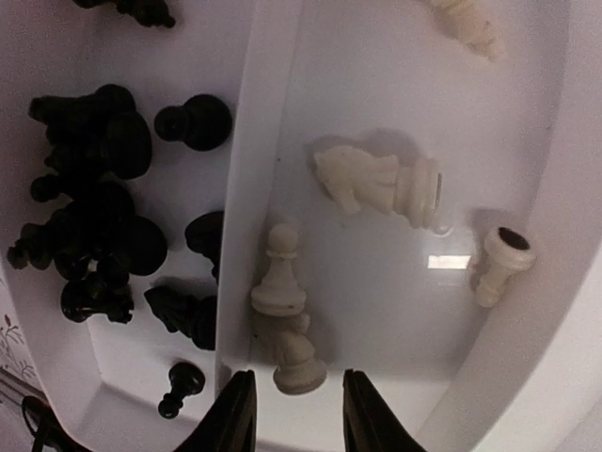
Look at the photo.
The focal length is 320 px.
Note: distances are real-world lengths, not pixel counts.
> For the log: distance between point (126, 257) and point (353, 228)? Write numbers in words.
Three inches
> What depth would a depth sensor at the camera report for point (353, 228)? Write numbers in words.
Three inches
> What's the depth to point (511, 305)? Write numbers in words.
Three inches
